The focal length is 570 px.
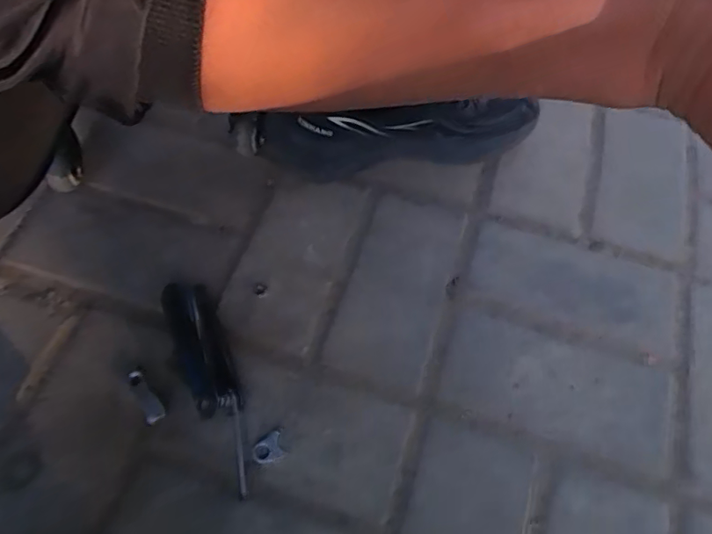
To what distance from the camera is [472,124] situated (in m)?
0.532

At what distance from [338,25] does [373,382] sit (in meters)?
0.310

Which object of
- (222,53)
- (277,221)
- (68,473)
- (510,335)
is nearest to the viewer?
(222,53)

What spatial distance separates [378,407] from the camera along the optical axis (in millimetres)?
446

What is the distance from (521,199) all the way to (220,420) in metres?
0.354

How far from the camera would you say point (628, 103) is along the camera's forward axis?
208 millimetres

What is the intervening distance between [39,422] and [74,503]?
0.072 meters

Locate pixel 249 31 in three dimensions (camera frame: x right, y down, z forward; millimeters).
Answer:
(-39, -86, 206)

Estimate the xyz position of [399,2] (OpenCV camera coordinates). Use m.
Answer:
(0.015, -0.093, 0.199)

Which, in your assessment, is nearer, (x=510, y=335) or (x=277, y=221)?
(x=510, y=335)

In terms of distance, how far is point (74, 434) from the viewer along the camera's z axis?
1.428 ft

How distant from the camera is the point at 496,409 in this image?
45.2 cm

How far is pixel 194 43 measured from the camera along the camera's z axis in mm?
209

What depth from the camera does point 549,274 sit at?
1.680 feet

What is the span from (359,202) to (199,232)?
15.3cm

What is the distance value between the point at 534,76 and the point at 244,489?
345 mm

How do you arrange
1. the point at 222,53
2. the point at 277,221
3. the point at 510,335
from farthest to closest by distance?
the point at 277,221 > the point at 510,335 > the point at 222,53

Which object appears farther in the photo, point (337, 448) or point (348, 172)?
point (348, 172)

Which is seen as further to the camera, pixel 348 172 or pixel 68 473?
pixel 348 172

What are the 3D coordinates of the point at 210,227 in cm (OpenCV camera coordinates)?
(-13.6, -3.7, 53.0)

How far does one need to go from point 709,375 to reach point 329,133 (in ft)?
1.263

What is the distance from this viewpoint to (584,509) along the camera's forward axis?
0.422 metres

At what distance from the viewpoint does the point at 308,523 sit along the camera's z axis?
1.356 feet
